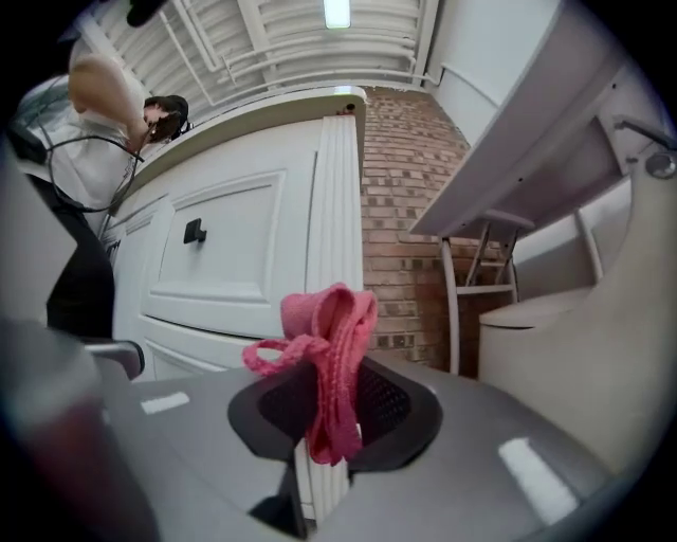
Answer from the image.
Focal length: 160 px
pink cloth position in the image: (330, 356)
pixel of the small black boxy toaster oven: not in the image
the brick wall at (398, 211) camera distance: 69.4cm
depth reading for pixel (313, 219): 15.4cm
